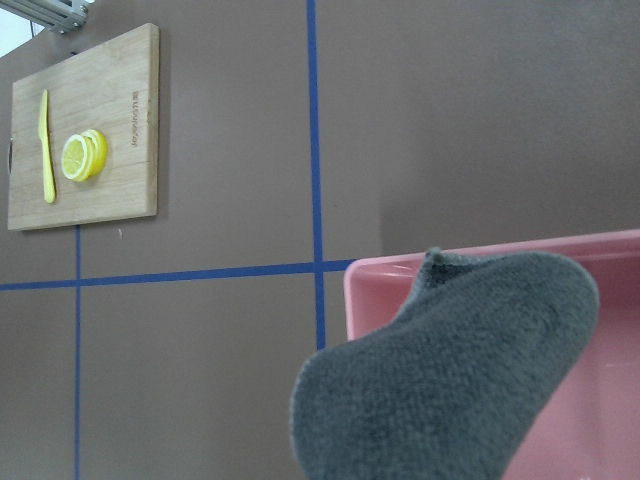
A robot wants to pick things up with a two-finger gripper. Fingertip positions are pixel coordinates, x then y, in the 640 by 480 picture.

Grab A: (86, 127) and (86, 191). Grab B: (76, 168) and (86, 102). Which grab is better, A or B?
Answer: A

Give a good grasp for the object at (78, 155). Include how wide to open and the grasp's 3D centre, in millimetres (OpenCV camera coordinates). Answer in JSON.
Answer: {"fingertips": [[82, 189], [94, 122]], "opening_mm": 90, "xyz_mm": [-307, -109, 611]}

